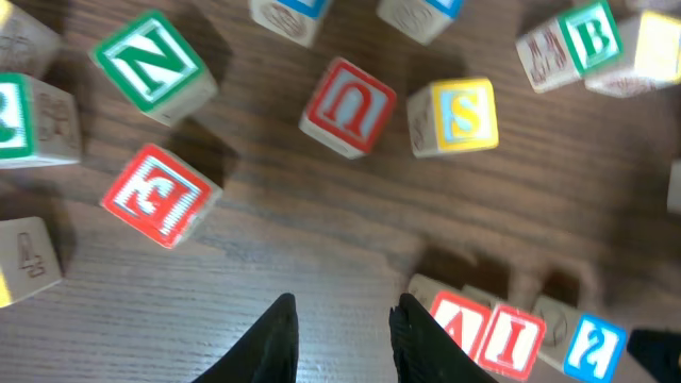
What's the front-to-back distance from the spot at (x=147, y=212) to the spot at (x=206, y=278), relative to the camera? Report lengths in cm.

3

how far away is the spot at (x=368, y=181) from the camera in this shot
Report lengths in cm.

18

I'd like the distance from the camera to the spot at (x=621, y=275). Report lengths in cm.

21

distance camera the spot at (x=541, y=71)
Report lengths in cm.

18

